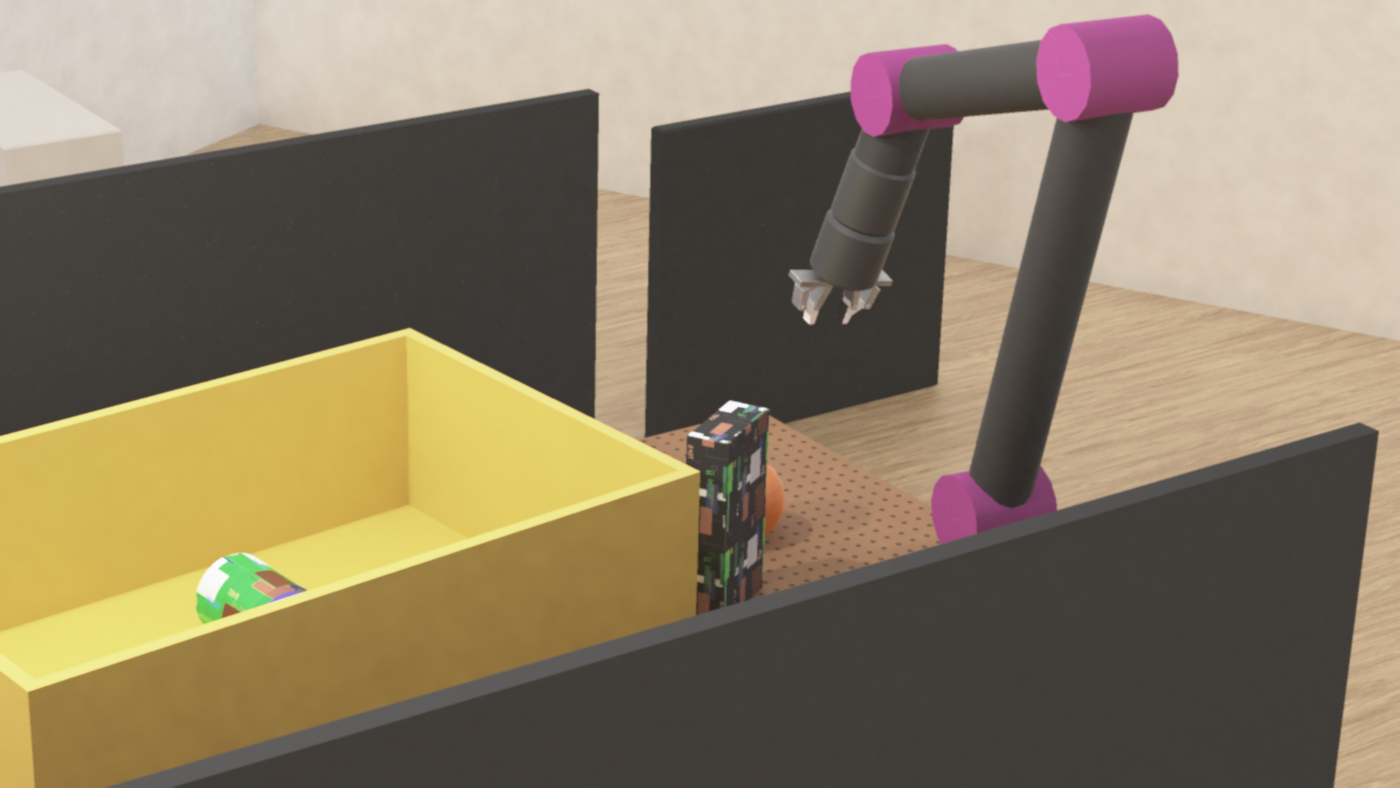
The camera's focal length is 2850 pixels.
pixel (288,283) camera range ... 2.9 m
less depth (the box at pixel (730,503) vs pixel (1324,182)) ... The box at pixel (730,503)
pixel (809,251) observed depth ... 4.9 m
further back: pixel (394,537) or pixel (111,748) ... Pixel (394,537)
